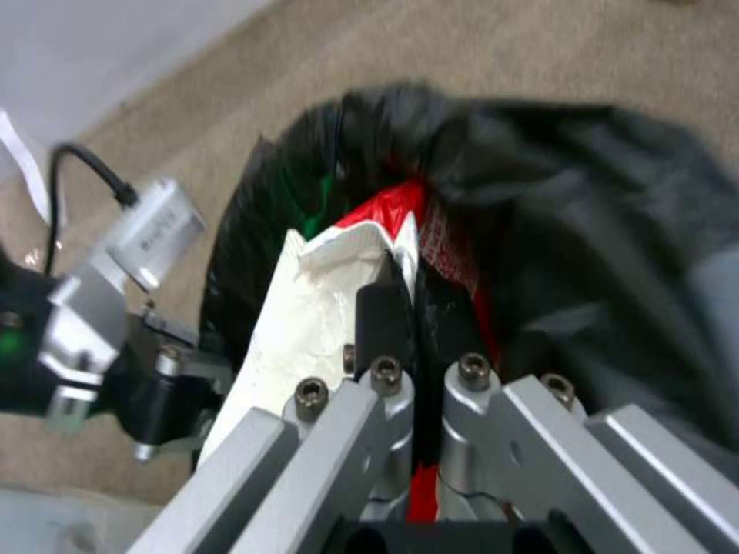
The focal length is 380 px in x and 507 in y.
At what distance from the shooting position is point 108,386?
169 mm

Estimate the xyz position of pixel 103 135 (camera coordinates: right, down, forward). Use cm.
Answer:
(-52.7, -21.3, 73.2)

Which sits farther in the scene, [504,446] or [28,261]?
[28,261]

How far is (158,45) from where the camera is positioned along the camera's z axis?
703 mm

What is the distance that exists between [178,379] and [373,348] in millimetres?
128

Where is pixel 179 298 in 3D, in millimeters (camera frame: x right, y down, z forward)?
(-286, 22, 559)

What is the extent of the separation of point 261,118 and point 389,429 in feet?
2.208

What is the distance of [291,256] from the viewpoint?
0.456 feet

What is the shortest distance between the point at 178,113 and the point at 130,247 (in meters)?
0.633

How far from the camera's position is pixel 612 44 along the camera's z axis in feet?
2.019

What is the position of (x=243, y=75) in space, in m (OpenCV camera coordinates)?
(-0.248, -0.299, 0.729)

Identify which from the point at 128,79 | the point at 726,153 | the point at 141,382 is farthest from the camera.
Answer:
the point at 128,79

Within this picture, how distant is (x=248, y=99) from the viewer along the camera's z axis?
2.302 feet

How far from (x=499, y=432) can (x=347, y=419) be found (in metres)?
0.032

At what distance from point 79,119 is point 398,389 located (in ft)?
2.848

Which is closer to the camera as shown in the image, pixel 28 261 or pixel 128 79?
pixel 28 261

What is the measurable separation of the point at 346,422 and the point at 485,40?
0.712 metres

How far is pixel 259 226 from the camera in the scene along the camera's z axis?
0.172 metres

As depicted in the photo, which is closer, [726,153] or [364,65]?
[726,153]

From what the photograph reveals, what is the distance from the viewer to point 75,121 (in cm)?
70.2

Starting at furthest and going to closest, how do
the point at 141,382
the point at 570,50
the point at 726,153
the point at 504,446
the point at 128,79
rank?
the point at 128,79
the point at 570,50
the point at 726,153
the point at 141,382
the point at 504,446

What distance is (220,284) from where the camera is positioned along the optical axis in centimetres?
19.8

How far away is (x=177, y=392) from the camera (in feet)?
0.595
